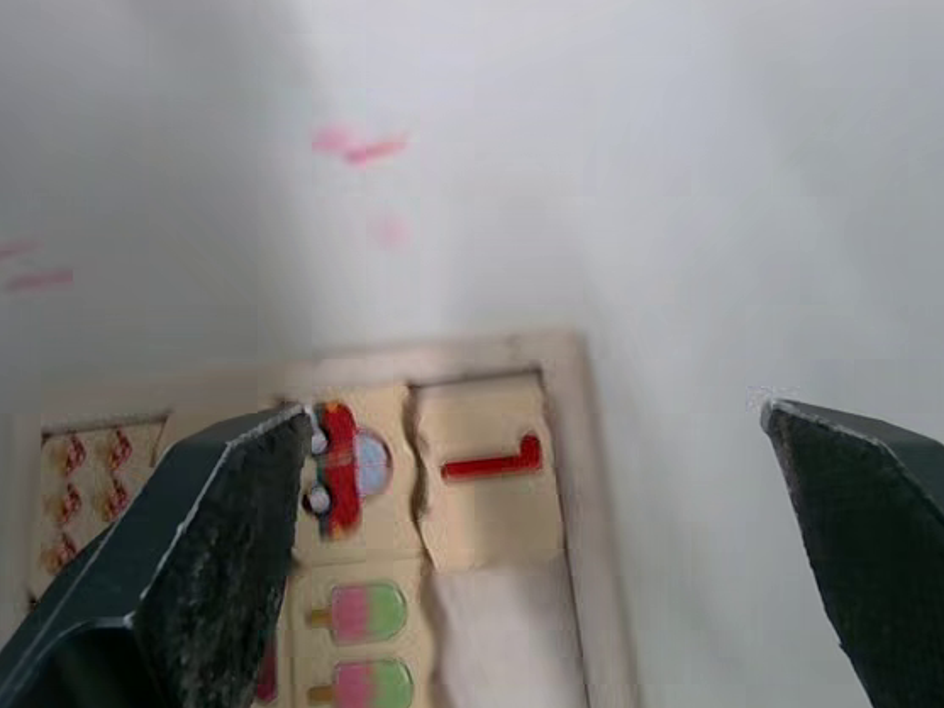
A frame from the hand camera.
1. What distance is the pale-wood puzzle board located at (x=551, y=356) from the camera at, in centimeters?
That's 15 centimeters.
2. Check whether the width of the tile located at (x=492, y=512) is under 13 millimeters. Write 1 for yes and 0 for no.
0
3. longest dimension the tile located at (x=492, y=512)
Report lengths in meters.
Maybe 0.04 meters.
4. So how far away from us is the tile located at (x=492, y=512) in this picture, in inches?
The camera is 5 inches from the tile located at (x=492, y=512).
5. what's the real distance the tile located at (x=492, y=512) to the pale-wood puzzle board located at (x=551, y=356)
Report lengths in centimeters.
roughly 4 centimeters
